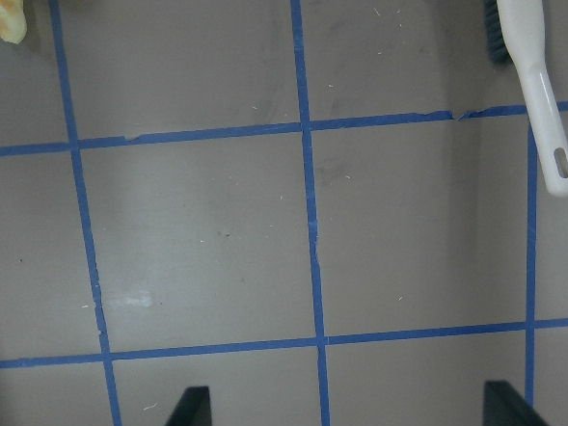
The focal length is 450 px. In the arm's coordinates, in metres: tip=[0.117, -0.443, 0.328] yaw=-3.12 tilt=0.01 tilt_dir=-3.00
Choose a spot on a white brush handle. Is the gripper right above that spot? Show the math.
White brush handle: at (554, 149)
Spot straight below the gripper: (320, 254)
Gap right in the image ≈ 0.204 m
Gap up in the image ≈ 0.101 m
Image right, in the arm's axes = (cos(yaw), sin(yaw)) = (cos(-3.12), sin(-3.12)) = (-1.000, -0.022)
Image up, in the arm's axes = (-sin(yaw), cos(yaw)) = (0.022, -1.000)
Move = gap right * image right + gap up * image up = 0.204 * (-1.000, -0.022) + 0.101 * (0.022, -1.000) = (-0.202, -0.105) m
New position = tip + move = (0.117, -0.443) + (-0.202, -0.105) = (-0.085, -0.548) m
Distance to move = sqrt((-0.202)^2 + (-0.105)^2) = 0.228 m
Lined up (within 0.02 m)? 0.228 >= 0.02, so no
